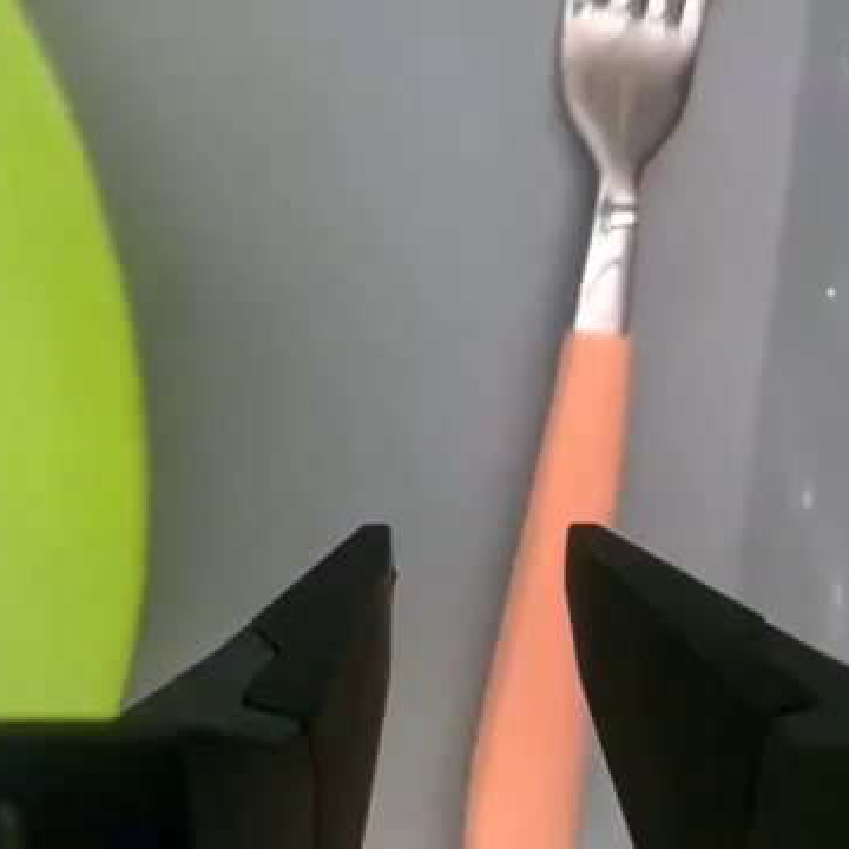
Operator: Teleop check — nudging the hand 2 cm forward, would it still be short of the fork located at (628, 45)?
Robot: yep
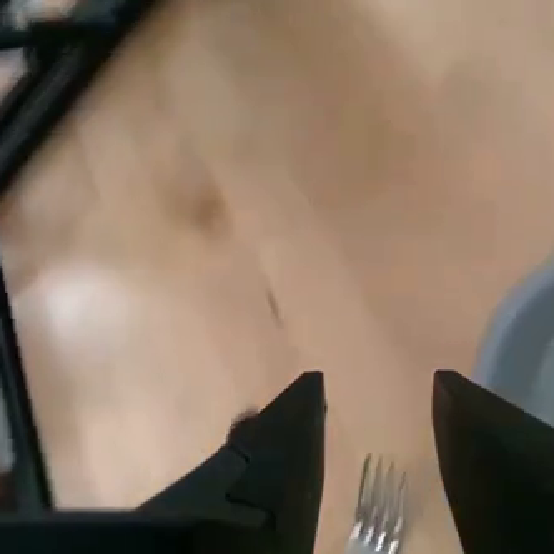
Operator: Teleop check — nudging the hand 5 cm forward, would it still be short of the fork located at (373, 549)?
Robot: yep
